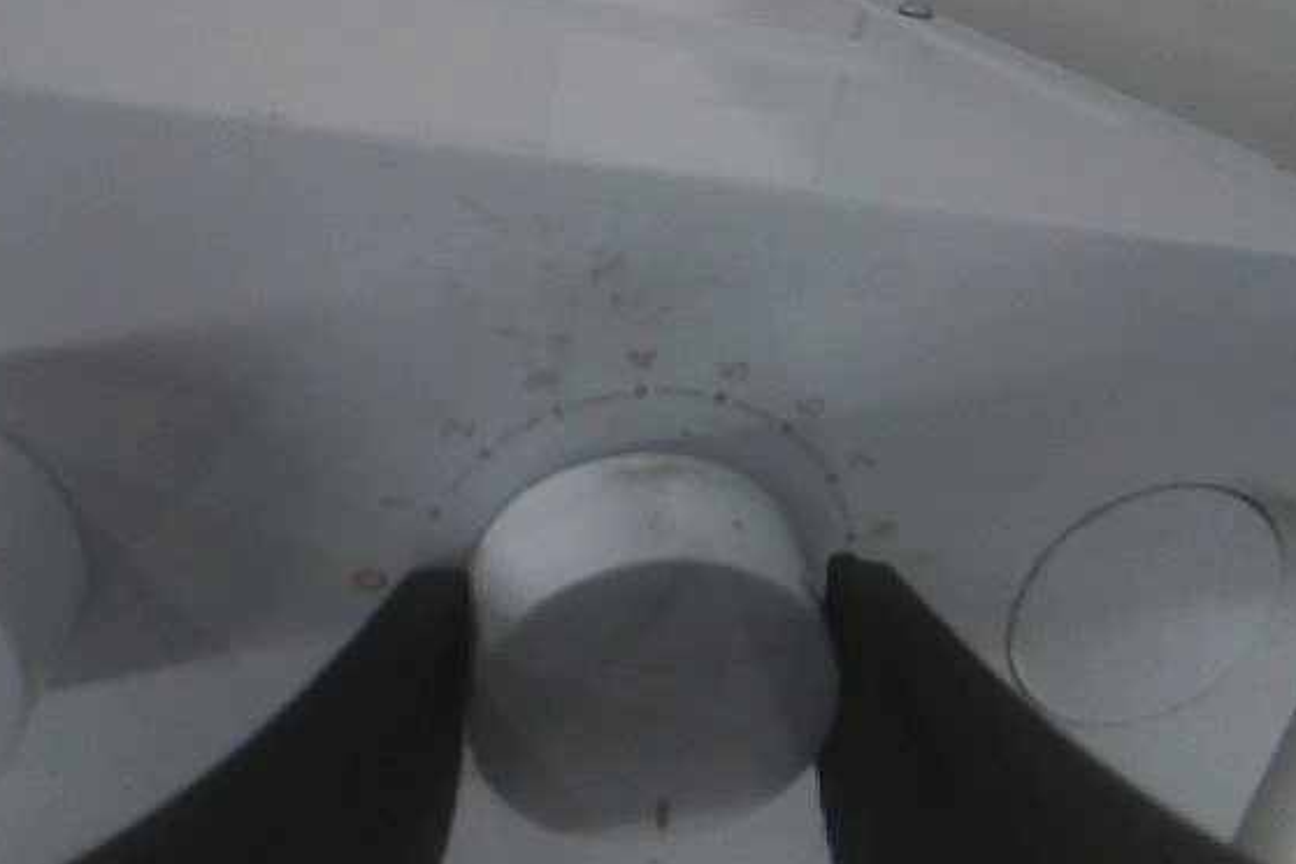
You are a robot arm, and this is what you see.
Width-wise, the numbered dial comes in at 3.3 centimetres.
In camera coordinates, the numbered dial has a depth of 10.7 centimetres.
